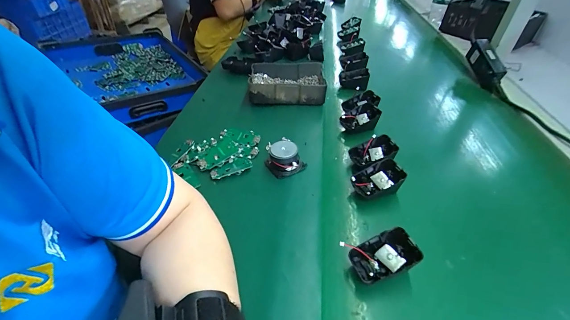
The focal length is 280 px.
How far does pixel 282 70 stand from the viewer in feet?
2.082

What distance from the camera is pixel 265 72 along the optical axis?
636mm

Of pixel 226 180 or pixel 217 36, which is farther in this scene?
pixel 217 36

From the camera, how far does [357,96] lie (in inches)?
22.12

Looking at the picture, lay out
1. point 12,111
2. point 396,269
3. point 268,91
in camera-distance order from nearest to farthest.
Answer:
point 12,111, point 396,269, point 268,91

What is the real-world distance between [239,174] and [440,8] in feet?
3.460

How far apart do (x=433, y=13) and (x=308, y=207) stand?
1.087m

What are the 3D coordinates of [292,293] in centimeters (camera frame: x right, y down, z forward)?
(0.8, 14.1, 29.0)

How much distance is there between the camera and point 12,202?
0.166 metres

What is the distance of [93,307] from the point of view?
0.218 m

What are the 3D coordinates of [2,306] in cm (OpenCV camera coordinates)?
(-16.8, 8.7, 16.4)

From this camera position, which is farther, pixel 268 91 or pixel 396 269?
pixel 268 91

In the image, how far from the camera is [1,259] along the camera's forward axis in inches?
6.22

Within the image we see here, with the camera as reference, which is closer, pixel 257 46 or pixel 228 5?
pixel 257 46

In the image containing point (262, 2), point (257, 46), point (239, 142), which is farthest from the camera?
point (262, 2)

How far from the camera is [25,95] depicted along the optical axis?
6.43 inches

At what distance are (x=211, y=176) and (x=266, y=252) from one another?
0.154 m

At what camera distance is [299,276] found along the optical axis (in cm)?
30.6

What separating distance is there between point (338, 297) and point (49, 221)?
26.4 cm

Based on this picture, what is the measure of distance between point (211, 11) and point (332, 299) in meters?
1.236

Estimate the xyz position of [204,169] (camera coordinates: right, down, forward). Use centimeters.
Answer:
(-12.8, 1.4, 43.4)

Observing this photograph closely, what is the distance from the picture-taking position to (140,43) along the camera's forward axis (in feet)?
3.957

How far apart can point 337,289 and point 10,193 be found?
284mm
